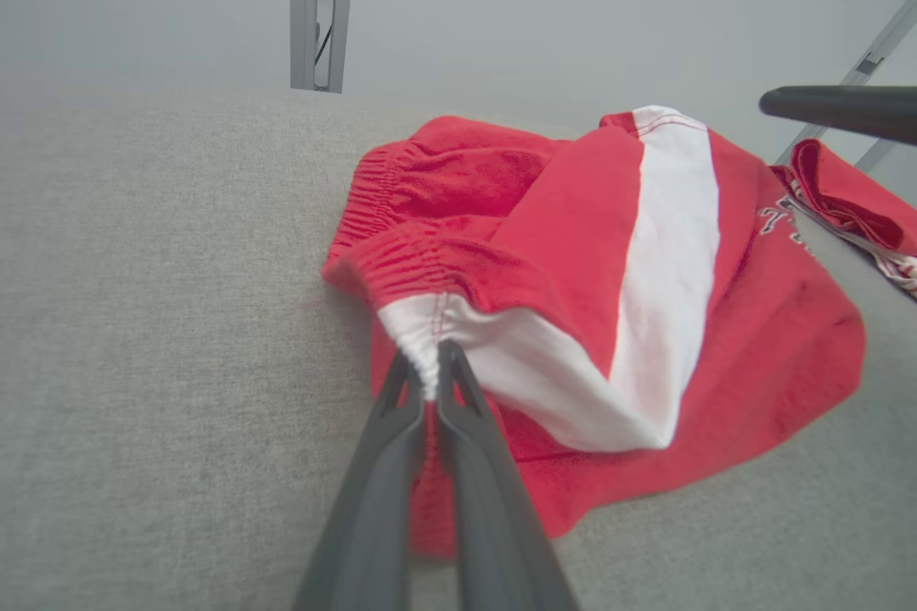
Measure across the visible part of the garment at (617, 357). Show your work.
Actual span ~ 16.2 cm
Edges: (519, 132), (675, 487)
Span in the image = sqrt((675 - 519)**2 + (487 - 132)**2) = 388 px
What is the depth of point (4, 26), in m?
0.43
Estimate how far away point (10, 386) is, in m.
0.11
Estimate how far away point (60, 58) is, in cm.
46.9
